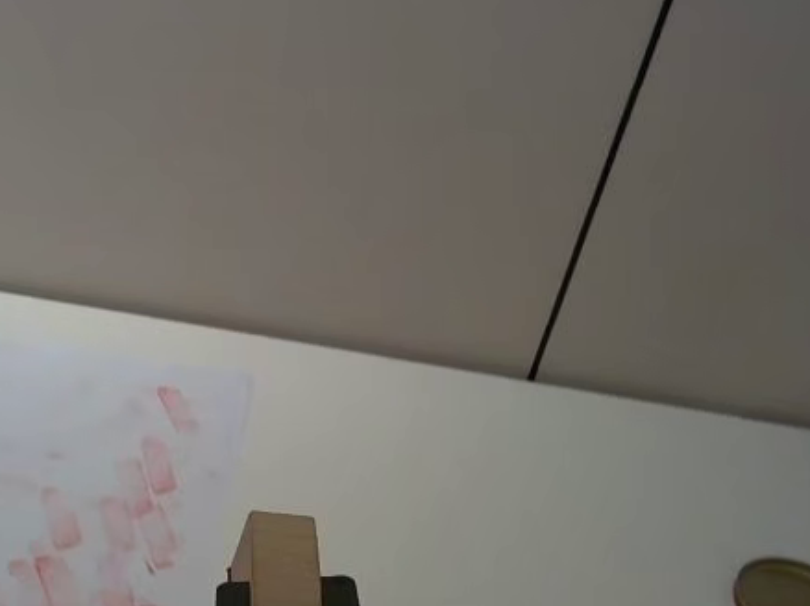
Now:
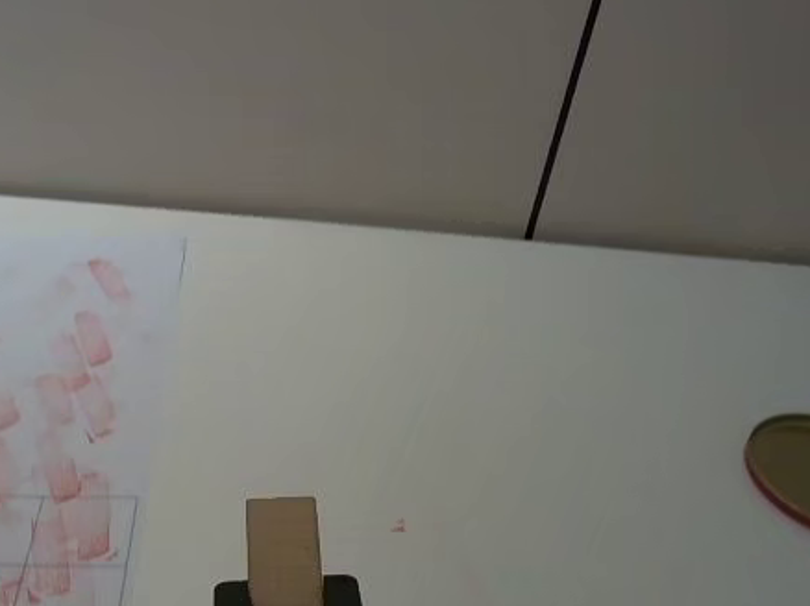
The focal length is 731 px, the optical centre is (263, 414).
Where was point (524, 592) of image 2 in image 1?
out of view
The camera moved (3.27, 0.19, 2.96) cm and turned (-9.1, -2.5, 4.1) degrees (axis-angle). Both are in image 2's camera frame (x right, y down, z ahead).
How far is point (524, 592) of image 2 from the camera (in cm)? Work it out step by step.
Match in image 1: out of view, so can't triangulate
Depth by eye: about 26.9 cm
